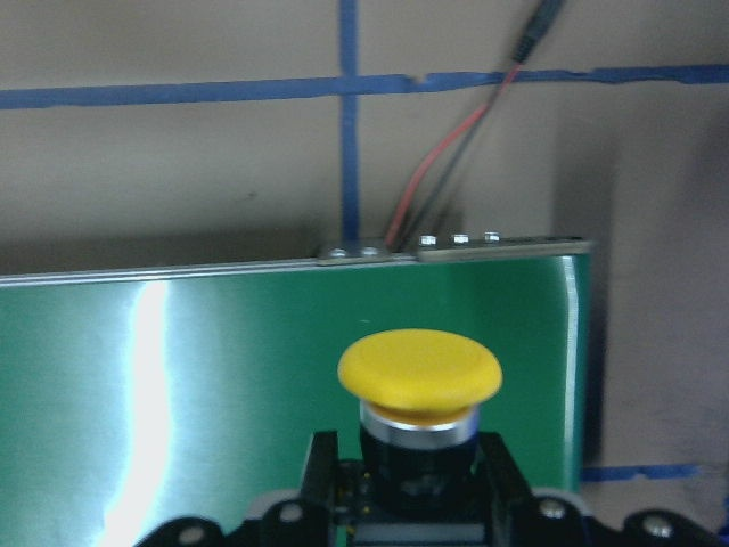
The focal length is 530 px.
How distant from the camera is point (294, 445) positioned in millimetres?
256

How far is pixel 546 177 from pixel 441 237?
0.222ft

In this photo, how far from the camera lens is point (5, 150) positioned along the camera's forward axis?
300 millimetres

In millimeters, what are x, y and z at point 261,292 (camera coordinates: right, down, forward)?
(-48, 9, 241)

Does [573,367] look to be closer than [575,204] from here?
Yes

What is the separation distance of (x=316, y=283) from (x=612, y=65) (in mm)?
202

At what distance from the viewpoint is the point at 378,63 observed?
28.9 cm

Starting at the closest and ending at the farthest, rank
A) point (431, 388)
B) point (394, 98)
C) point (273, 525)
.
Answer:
1. point (273, 525)
2. point (431, 388)
3. point (394, 98)

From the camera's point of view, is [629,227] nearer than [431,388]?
No

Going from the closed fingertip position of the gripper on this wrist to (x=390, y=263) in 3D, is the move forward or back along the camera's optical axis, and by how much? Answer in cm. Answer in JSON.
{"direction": "forward", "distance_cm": 7.9}

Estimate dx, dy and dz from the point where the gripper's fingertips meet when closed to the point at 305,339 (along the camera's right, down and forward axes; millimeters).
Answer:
(-40, -27, 86)

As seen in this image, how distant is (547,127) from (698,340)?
0.160 meters

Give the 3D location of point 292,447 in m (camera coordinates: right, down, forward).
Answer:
(-0.036, 0.084, 0.256)

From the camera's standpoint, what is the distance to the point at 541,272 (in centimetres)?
23.9

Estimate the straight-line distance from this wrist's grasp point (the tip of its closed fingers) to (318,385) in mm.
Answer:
97

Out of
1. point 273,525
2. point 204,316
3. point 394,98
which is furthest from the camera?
point 394,98

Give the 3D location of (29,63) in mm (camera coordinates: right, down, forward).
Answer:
(-186, -116, 290)

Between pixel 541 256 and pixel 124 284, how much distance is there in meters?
0.189

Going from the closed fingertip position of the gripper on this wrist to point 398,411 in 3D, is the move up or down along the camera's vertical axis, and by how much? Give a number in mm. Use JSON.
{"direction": "up", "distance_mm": 23}

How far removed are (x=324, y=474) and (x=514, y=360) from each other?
0.462ft

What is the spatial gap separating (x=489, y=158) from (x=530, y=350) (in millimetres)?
113

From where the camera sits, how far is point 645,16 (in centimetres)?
28.3

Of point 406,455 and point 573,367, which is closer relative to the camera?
point 406,455

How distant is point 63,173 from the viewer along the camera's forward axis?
30.2 cm

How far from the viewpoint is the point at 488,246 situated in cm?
23.8

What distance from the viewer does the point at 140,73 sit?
291mm

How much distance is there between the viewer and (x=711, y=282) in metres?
0.312
